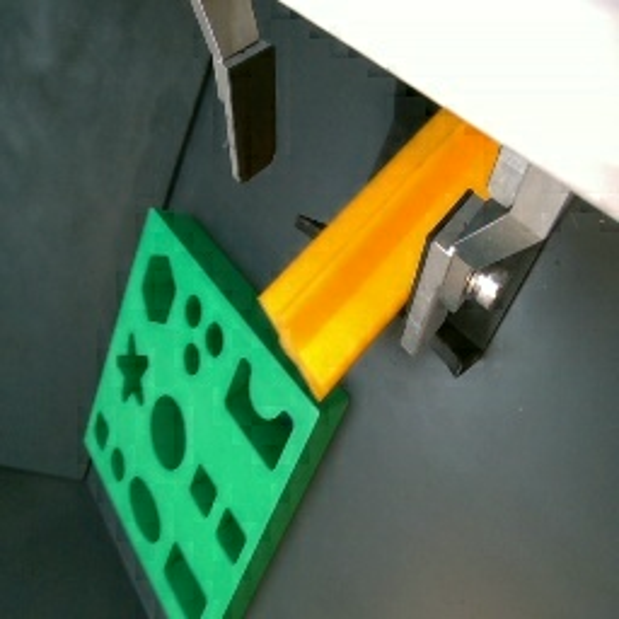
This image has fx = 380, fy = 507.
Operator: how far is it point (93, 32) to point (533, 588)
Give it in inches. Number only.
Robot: 19
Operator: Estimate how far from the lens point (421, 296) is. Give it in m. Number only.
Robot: 0.12
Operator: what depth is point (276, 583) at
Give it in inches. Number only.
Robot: 14
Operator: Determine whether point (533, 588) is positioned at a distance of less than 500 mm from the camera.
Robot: Yes
